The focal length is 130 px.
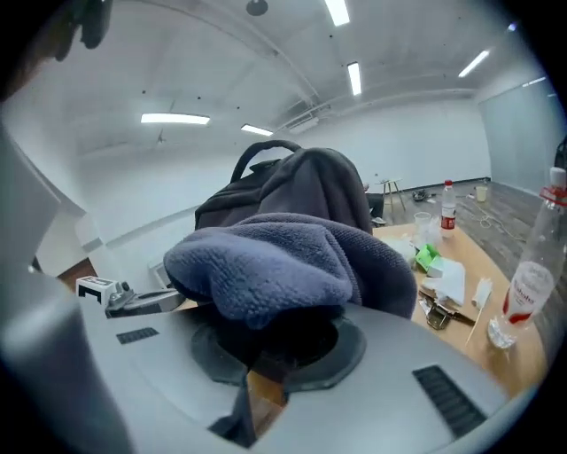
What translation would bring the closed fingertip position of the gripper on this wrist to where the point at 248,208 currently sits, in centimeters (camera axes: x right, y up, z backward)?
(-4.1, 7.7, -8.7)

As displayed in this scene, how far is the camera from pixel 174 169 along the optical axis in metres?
2.677

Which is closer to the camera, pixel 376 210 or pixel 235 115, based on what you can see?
pixel 376 210

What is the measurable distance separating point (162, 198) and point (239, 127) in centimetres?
287.1

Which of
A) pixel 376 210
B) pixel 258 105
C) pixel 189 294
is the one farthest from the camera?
pixel 258 105

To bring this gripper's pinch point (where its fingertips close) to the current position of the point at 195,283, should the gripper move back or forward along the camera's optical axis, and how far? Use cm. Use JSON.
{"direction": "back", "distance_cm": 4.1}

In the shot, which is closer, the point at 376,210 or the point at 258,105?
the point at 376,210

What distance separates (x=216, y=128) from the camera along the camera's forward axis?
9.639 ft

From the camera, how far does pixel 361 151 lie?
11.255 feet

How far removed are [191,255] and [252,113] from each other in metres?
4.286

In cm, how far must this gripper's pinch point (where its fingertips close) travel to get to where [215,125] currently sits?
416.5

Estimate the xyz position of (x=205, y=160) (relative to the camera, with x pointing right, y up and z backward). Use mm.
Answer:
(-2173, 1877, -3368)

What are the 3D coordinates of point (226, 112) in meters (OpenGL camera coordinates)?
(-1.328, 2.738, -2.554)

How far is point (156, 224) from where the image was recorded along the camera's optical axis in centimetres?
235.2

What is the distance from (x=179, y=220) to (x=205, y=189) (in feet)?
3.621

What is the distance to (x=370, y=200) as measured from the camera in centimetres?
200.6

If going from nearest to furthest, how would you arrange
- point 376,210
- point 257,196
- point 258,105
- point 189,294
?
point 189,294 → point 257,196 → point 376,210 → point 258,105

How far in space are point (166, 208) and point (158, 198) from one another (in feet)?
1.016

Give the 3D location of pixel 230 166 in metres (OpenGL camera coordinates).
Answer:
(-1.651, 1.925, -4.050)

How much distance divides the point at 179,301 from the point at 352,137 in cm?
487.8

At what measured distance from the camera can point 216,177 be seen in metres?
3.645

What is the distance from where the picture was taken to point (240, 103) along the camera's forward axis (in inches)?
96.93

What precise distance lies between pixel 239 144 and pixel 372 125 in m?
4.356

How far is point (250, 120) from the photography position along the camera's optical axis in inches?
127.92

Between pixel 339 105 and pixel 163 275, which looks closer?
pixel 163 275

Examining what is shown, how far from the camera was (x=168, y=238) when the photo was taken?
255.8 cm

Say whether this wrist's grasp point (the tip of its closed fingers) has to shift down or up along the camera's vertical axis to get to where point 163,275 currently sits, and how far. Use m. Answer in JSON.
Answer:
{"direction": "down", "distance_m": 1.057}
